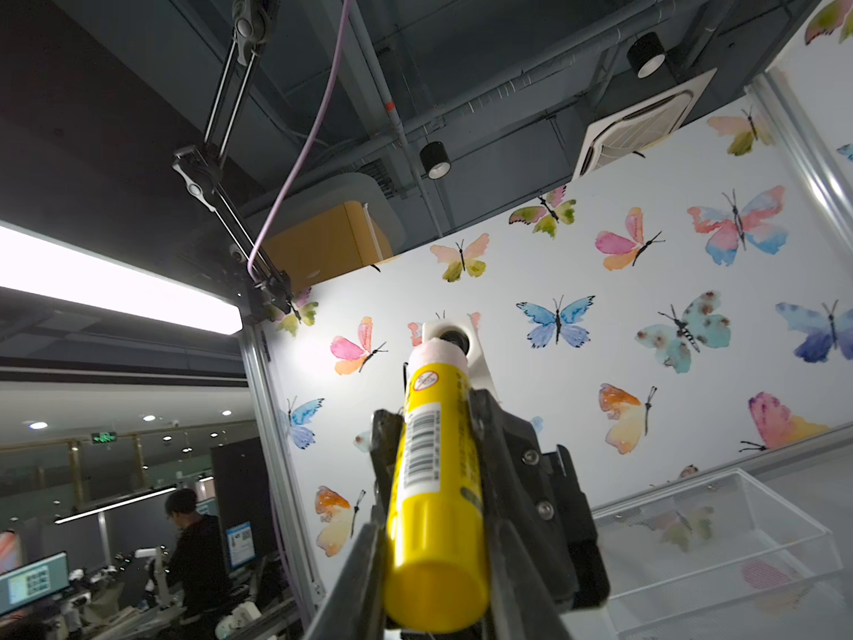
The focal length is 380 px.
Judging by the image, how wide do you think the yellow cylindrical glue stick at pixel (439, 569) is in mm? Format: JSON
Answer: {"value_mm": 22}
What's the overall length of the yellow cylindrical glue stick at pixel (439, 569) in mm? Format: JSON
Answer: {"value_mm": 90}
